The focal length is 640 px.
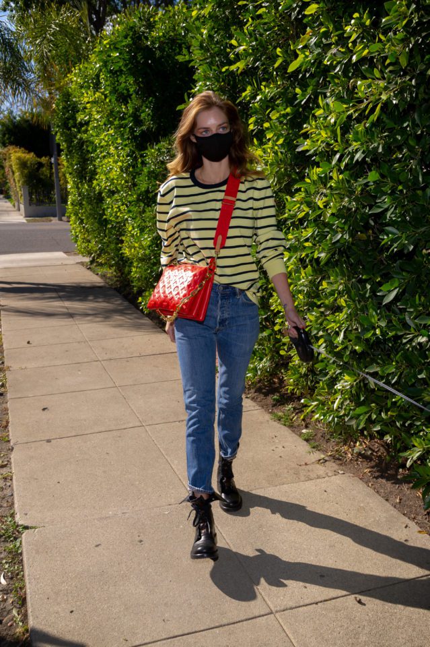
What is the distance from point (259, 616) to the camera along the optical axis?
2.63 metres

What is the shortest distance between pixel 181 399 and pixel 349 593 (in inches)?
104

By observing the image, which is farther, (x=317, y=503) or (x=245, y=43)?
(x=245, y=43)

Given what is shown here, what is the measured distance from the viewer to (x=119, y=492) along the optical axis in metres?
3.65

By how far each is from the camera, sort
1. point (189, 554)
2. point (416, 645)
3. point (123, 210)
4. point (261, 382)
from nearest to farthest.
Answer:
point (416, 645)
point (189, 554)
point (261, 382)
point (123, 210)

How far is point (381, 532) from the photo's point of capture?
3246 millimetres

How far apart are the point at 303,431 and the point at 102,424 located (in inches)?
56.8

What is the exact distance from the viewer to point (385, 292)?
3.24 metres

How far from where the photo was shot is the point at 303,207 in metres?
3.74

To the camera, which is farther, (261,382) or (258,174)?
(261,382)

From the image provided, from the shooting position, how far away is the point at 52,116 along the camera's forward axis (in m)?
13.8

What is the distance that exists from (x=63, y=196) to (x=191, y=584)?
35.7m

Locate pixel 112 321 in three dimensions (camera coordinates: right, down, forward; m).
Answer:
(-1.29, -0.03, 8.07)

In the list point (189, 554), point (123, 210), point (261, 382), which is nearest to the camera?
point (189, 554)

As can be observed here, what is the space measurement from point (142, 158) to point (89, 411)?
12.3 feet

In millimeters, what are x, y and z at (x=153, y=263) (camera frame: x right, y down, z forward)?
(-742, -722, 7688)

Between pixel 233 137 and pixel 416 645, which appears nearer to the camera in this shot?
pixel 416 645

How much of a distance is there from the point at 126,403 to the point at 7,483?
1.38 meters

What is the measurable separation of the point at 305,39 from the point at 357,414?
6.98 feet

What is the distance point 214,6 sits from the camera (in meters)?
4.80

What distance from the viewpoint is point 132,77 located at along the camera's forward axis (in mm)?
7137

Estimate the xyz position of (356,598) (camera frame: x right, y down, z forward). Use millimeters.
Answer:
(603, 1170, 2736)

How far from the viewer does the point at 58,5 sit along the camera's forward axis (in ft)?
70.8
